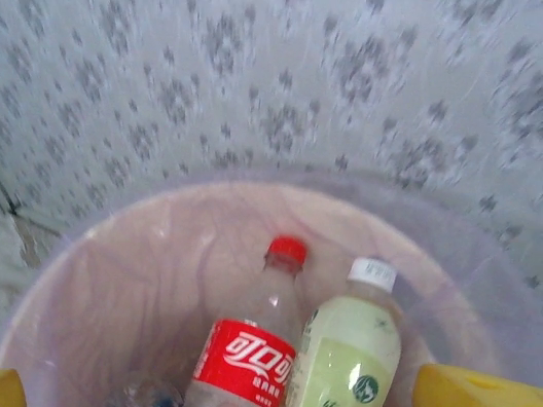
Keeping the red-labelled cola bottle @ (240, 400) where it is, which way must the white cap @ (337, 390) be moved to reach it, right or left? left
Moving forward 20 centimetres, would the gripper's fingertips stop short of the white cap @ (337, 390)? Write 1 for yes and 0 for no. 0
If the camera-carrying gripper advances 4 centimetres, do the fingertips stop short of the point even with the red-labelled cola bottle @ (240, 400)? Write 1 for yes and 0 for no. 1
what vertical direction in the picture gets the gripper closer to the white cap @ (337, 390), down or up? down
